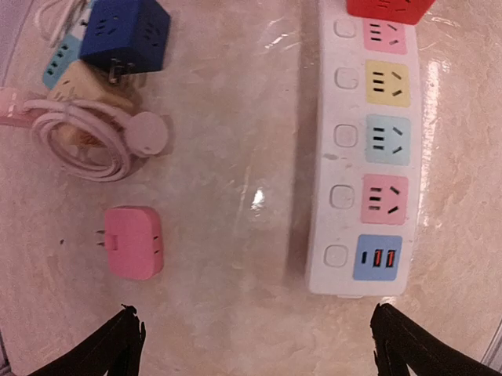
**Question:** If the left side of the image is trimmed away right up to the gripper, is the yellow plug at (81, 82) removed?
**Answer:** Yes

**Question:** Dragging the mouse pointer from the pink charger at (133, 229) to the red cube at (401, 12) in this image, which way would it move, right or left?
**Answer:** Right

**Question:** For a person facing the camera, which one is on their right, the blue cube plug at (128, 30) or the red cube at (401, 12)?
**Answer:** The blue cube plug

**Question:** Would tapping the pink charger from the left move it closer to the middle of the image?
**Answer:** Yes

